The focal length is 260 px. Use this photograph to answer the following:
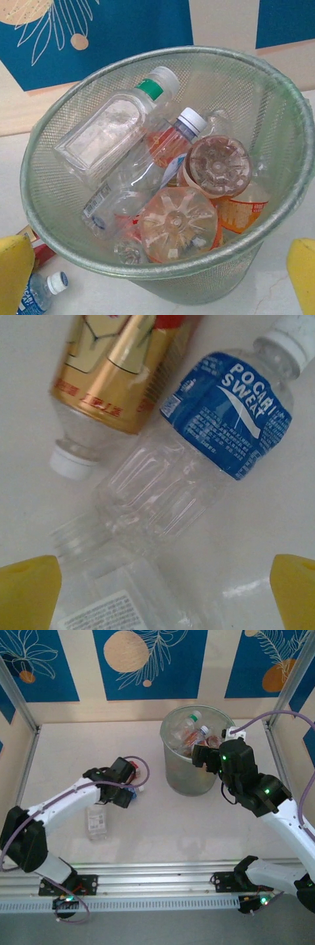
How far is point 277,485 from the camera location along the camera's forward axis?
7.01 inches

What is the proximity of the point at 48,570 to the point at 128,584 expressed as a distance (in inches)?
3.85

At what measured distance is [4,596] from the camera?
65 mm

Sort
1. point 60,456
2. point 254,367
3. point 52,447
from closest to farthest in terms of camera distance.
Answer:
point 254,367 → point 60,456 → point 52,447

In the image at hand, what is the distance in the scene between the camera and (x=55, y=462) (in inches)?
6.74

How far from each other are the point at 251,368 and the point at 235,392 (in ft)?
0.046

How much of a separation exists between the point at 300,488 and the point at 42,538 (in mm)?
215

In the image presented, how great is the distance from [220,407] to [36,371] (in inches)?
6.85

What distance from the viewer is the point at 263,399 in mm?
127

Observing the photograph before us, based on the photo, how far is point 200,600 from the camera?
199 millimetres

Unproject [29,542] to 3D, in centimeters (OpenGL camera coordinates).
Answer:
(-11.8, -6.5, -23.8)

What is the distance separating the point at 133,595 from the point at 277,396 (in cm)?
14.7

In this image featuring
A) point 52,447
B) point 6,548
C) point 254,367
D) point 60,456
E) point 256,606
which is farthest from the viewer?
point 6,548

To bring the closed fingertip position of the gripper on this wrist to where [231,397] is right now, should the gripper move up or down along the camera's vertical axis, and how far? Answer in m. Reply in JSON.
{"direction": "up", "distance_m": 0.071}

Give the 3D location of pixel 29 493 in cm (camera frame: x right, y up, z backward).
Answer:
(-11.5, -1.9, -23.3)

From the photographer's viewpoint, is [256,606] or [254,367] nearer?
[254,367]

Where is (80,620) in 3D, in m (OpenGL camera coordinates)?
(-0.052, -0.100, -0.174)

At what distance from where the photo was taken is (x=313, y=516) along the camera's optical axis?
0.174 meters

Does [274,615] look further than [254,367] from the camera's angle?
Yes

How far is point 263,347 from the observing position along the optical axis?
13.5 centimetres

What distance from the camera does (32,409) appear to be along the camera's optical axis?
0.739 ft

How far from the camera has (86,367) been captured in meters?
0.140

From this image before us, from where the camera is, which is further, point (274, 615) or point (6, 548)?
point (6, 548)

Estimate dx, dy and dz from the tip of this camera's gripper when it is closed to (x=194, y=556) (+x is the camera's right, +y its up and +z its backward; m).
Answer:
(0.026, -0.030, -0.104)

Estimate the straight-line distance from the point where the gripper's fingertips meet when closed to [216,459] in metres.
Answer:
0.062

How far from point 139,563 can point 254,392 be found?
136mm

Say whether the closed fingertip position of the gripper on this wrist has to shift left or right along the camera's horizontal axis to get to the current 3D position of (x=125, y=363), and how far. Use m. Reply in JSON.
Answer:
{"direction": "left", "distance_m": 0.020}
